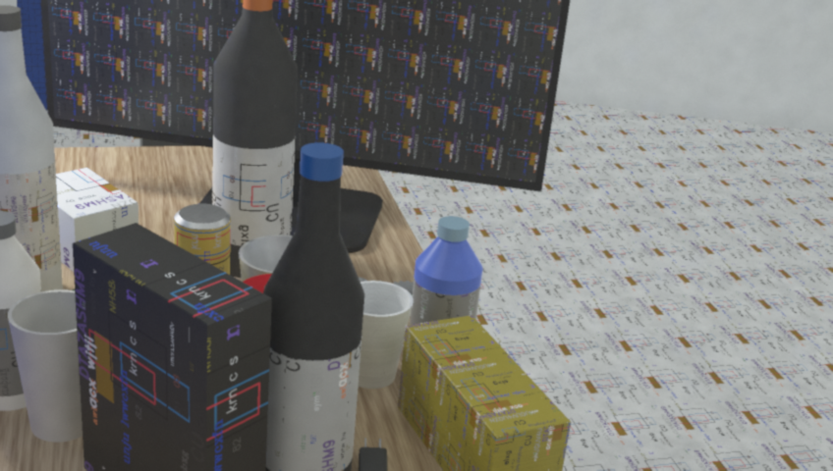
What's the depth of the bottle seen at (254, 129) in this frame, in mm? Number only.
1145
I'd like the distance from the camera to the spot at pixel (815, 316). (in mm) Number only.
3024
Distance from camera: which is greater, the spot at pixel (26, 36) or the spot at pixel (528, 392)?
spot at pixel (26, 36)
Taking depth into account, what's the distance between the box seen at (168, 358) and the spot at pixel (262, 373), in mm? Number only.
67
How much more distant than the box seen at (168, 358) is the spot at pixel (725, 34), in mm? Number only.
3581
Using depth, how far is the bottle seen at (254, 129) from the cup seen at (48, 362), in mm? Number only.
358
For this image, determine the depth of the cup seen at (48, 362). (in mm) Number only.
888
How far is the spot at pixel (186, 326) from where the picture was taken, in mm? Number only.
743
